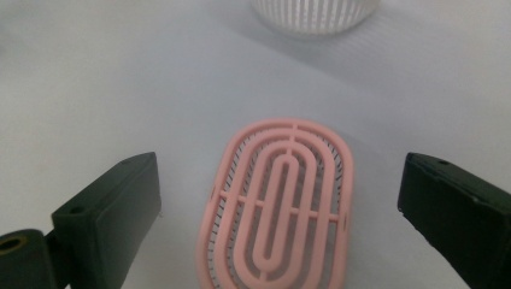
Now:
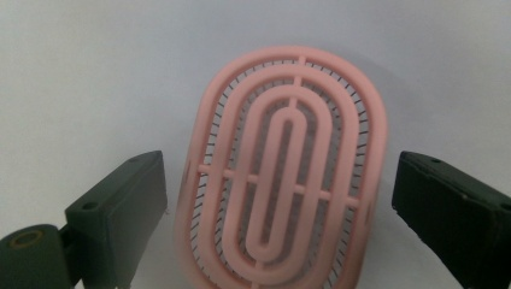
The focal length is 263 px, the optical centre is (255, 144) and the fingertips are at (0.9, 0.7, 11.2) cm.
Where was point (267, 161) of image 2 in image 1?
[270, 190]
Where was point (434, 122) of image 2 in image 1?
[397, 177]
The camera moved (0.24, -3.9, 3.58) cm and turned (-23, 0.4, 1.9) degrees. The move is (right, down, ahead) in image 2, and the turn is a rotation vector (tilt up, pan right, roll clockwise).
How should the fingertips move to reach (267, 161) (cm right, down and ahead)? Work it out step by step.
In image 1: (270, 190)
Lens distortion: small
With the camera's turn undone = (270, 190) rotated by (23, -0.4, -1.9) degrees = (268, 82)
Parallax in y = 82 - 161 = -79 px
Pixels from centre = 82 - 144 = -62 px
Depth = (focal length * move down - pixels from centre * move ahead) / parallax = (263 * (-3.9) - (-62) * 3.58) / (-79) = (-1025.7 - (-221.96)) / (-79) = -803.74 / (-79) = 10.2 cm
Right of the camera = (x - centre x) * depth / focal length = (267 - 255) * 10.2 / 263 = 0.5 cm
Down from the camera = (y - centre y) * depth / focal length = (161 - 144) * 10.2 / 263 = 0.7 cm
From the fingertips = (right, down, depth) - fingertips = (0.5, 0.7, 10.2) - (0.9, 0.7, 11.2) = (-0.4, 0.0, -1.0) cm
Would the fingertips close on that exact spot? yes
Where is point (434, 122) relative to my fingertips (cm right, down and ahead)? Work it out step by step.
In image 1: (397, 177)
Lens distortion: small
With the camera's turn undone = (397, 177) rotated by (23, -0.4, -1.9) degrees = (399, 64)
Parallax in y = 64 - 122 = -58 px
Pixels from centre = 64 - 144 = -80 px
Depth = (focal length * move down - pixels from centre * move ahead) / parallax = (263 * (-3.9) - (-80) * 3.58) / (-58) = (-1025.7 - (-286.4)) / (-58) = -739.3 / (-58) = 12.7 cm
Right of the camera = (x - centre x) * depth / focal length = (434 - 255) * 12.7 / 263 = 8.6 cm
Down from the camera = (y - centre y) * depth / focal length = (122 - 144) * 12.7 / 263 = -1.1 cm
From the fingertips = (right, down, depth) - fingertips = (8.6, -1.1, 12.7) - (0.9, 0.7, 11.2) = (7.7, -1.8, 1.5) cm
Would the fingertips close on that exact spot? no
